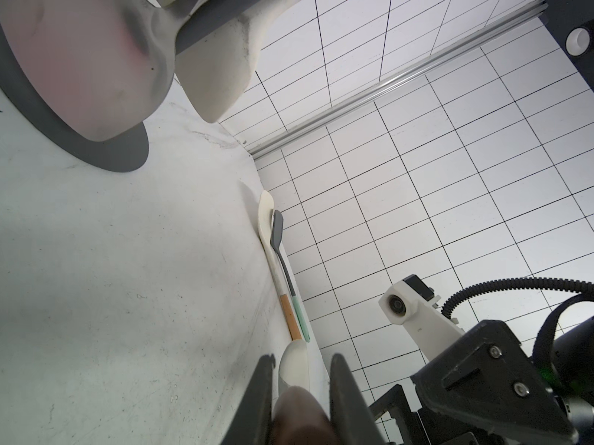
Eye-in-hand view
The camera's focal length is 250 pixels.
Between the point at column 544, row 233 and the point at column 165, row 35, the one that lies farther from the camera is the point at column 544, row 233.
The point at column 544, row 233 and the point at column 192, row 316 sit about 0.833 meters from each other.
Of the point at column 21, row 234 and the point at column 465, row 179, the one sitting further away is the point at column 465, row 179.
The z-distance from the camera to the point at column 406, row 181 is 0.738 meters.
From the camera's viewpoint, the closer of the point at column 88, row 147 and the point at column 192, row 316 is the point at column 88, row 147.
A straight line from the point at column 406, row 181 to the point at column 21, row 234 would be 0.774 meters long.
